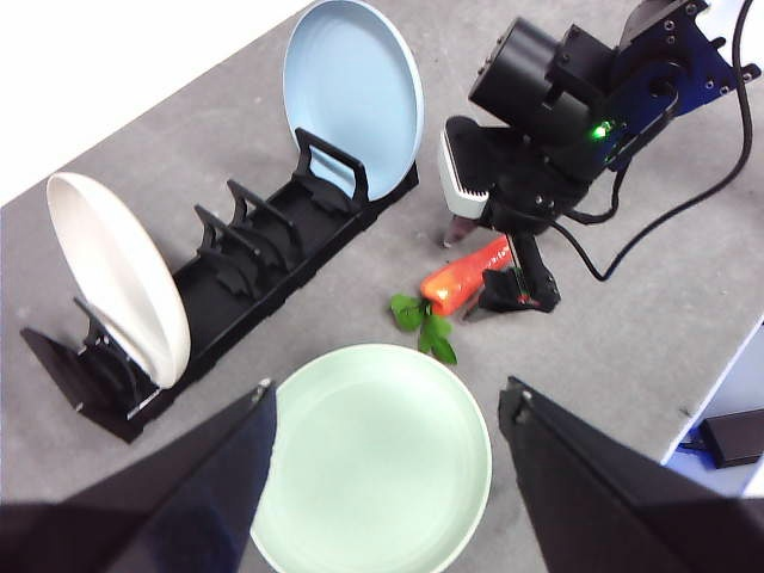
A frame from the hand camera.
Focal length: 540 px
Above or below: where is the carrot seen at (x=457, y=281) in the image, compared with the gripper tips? Above.
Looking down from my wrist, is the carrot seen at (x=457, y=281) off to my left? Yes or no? No.
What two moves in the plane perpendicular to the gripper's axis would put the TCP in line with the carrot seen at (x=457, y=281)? Right: 2.5in and down: 3.9in.
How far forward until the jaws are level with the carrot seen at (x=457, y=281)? 14.2in.
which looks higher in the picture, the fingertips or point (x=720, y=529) The fingertips.
